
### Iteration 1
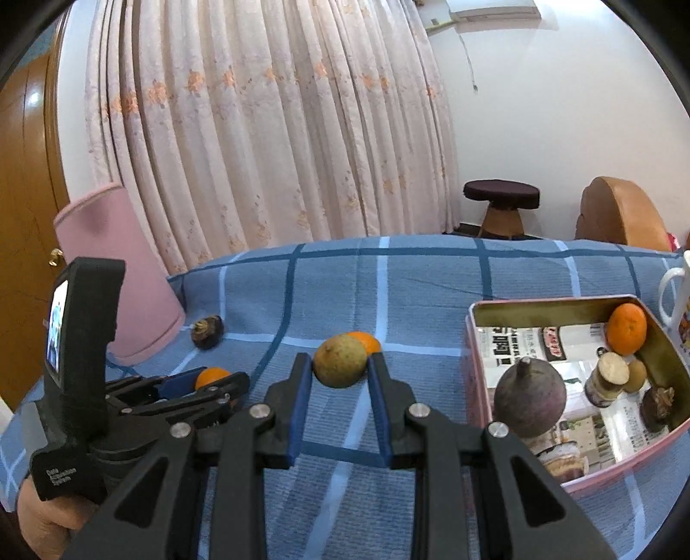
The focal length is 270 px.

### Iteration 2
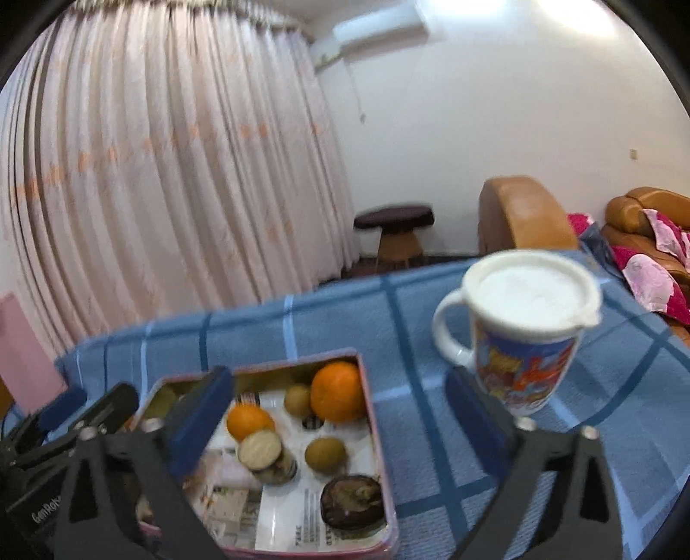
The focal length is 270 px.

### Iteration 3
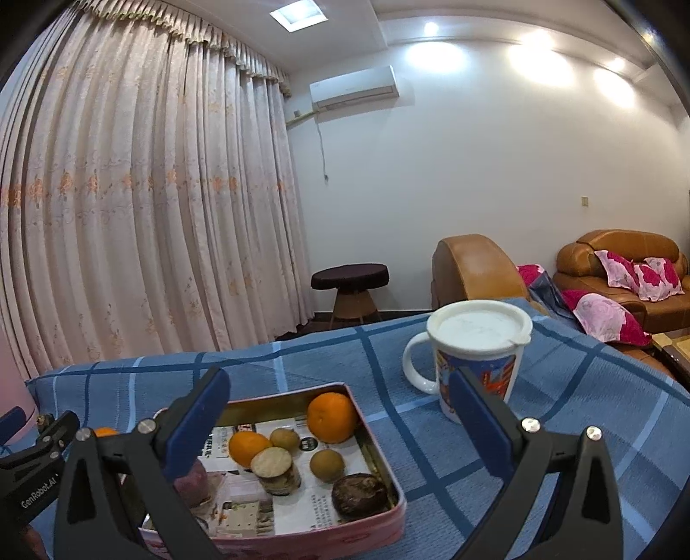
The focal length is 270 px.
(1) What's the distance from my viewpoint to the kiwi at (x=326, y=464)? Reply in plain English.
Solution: Seen from the camera, the kiwi at (x=326, y=464) lies at a depth of 17.4 cm.
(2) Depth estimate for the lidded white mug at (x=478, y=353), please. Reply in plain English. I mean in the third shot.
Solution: The lidded white mug at (x=478, y=353) sits 17.5 cm from the camera.
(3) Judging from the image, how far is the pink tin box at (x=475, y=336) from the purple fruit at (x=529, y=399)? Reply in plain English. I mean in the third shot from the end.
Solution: A straight line from the pink tin box at (x=475, y=336) to the purple fruit at (x=529, y=399) would be 5.9 cm long.
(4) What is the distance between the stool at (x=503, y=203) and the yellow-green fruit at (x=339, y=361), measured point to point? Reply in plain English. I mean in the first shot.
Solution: In the real scene, the stool at (x=503, y=203) and the yellow-green fruit at (x=339, y=361) are separated by 197.6 cm, point to point.
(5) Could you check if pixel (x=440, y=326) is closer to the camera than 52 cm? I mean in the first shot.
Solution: Yes.
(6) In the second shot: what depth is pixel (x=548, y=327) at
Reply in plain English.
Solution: The range from the camera to pixel (x=548, y=327) is 10.3 cm.
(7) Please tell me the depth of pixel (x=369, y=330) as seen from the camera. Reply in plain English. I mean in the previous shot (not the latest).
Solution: The z-distance from the camera to pixel (x=369, y=330) is 24.2 cm.
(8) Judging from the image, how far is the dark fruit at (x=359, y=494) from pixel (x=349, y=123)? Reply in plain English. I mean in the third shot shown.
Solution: The real-world distance between the dark fruit at (x=359, y=494) and pixel (x=349, y=123) is approximately 267.0 cm.
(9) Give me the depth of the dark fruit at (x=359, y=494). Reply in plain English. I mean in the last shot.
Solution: Seen from the camera, the dark fruit at (x=359, y=494) lies at a depth of 13.9 cm.
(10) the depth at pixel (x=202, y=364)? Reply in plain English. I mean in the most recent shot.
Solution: The image puts pixel (x=202, y=364) at a depth of 29.2 cm.
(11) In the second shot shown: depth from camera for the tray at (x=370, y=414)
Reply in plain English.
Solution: From the lens, the tray at (x=370, y=414) is about 14.4 cm away.
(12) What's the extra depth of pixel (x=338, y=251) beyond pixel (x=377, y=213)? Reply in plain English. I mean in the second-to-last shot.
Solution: Along the depth axis, pixel (x=338, y=251) lies beyond pixel (x=377, y=213) by 32.7 cm.
